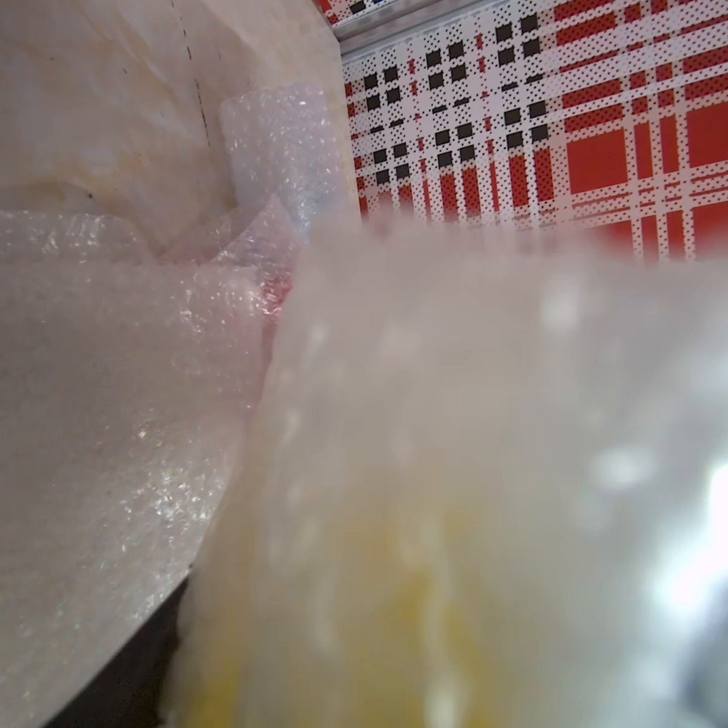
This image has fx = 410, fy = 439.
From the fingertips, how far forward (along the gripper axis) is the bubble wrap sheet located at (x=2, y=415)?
2.6 in

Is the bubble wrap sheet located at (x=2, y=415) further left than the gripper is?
yes

